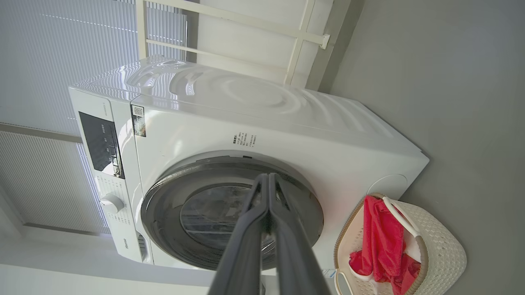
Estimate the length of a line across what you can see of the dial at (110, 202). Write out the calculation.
True size ≈ 5.2 cm
Endpoints: (104, 196), (118, 210)
Size in the image = sqrt((118 - 104)^2 + (210 - 196)^2) = 20 px
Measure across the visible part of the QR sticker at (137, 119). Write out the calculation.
True size ≈ 6.4 cm
Endpoints: (136, 105), (140, 136)
Size in the image = sqrt((140 - 136)^2 + (136 - 105)^2) = 31 px
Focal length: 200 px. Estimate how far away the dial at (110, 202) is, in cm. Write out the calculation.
Distance from the camera = focal length * true size / size in the image = 200 * 5.2 / 20 = 52.0 cm
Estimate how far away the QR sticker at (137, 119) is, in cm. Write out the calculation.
Distance from the camera = focal length * true size / size in the image = 200 * 6.4 / 31 = 41.3 cm
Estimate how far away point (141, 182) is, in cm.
48.8
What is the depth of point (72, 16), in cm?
102.5
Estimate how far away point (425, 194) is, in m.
0.472
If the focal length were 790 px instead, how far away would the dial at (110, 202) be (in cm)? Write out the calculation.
Distance from the camera = focal length * true size / size in the image = 790 * 5.2 / 20 = 205.4 cm
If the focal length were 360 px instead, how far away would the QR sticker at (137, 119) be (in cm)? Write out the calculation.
Distance from the camera = focal length * true size / size in the image = 360 * 6.4 / 31 = 74.3 cm
